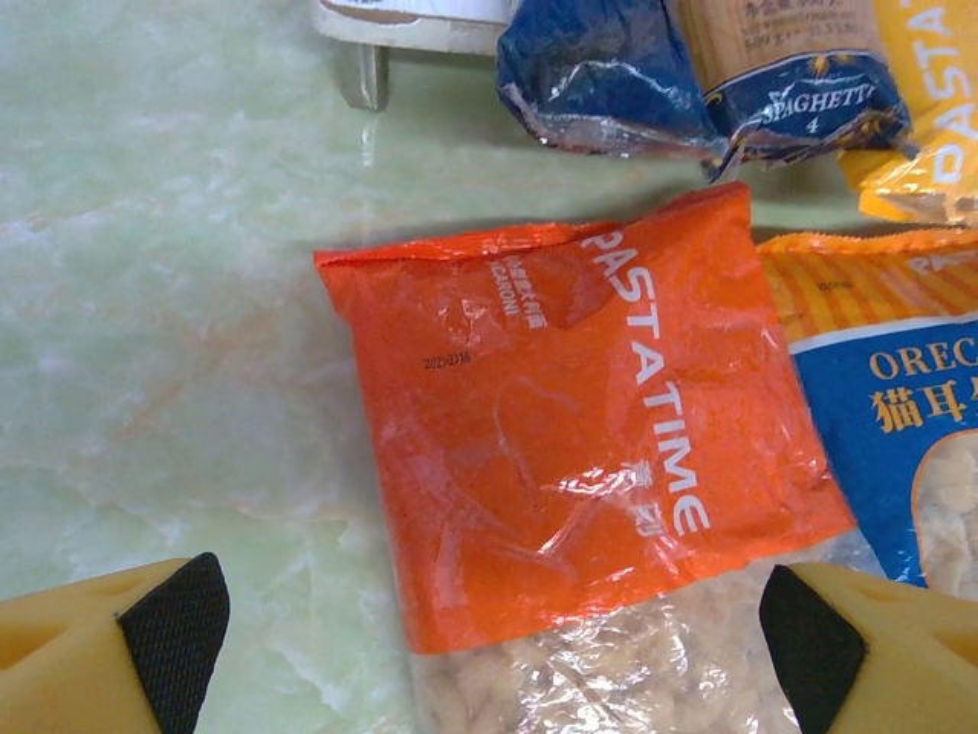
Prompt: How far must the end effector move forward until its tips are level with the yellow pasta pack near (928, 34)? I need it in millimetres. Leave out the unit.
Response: 196

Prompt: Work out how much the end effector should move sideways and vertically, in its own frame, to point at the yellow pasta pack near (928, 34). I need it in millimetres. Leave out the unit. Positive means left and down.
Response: (-163, -72)

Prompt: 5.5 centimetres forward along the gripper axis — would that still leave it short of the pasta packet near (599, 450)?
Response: Yes.

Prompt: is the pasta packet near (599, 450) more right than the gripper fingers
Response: Yes.

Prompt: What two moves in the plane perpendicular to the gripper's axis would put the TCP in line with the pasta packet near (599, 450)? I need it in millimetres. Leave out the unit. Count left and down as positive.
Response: (-34, 49)

